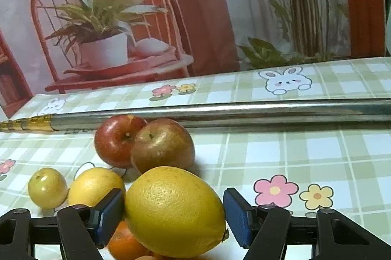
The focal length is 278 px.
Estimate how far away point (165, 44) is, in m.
0.653
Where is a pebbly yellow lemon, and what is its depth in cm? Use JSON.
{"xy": [174, 210], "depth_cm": 12.5}
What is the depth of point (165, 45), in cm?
65.3
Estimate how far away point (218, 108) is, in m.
0.320
